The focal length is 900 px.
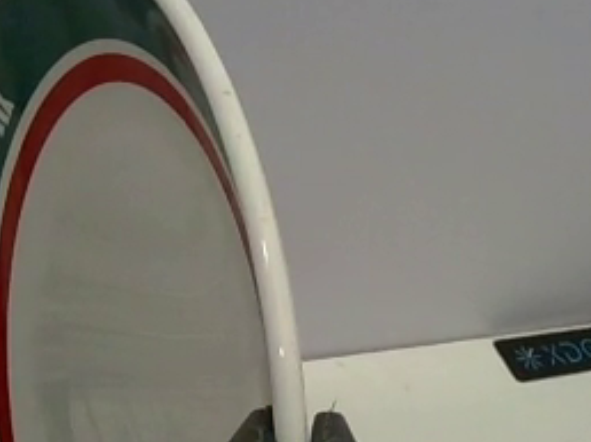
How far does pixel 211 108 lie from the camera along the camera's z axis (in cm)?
13.6

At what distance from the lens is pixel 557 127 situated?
0.454 meters

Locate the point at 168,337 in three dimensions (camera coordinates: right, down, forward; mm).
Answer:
(-30, 28, 210)

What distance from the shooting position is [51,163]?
0.242 meters

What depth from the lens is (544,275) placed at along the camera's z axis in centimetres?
55.4

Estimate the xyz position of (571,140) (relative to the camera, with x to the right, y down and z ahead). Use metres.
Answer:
(0.143, -0.041, 0.466)

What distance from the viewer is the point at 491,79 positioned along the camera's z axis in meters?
0.411

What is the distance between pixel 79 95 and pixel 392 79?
190mm

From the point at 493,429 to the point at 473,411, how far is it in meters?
0.016

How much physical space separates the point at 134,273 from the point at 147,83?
0.150 feet

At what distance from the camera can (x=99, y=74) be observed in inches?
8.61

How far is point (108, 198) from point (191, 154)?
0.035 m

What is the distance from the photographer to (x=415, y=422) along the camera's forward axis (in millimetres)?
492

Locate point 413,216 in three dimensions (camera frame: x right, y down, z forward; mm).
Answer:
(61, -2, 462)

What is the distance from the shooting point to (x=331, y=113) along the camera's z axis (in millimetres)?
391

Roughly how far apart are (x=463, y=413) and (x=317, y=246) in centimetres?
14.4

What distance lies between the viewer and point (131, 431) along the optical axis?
8.64 inches
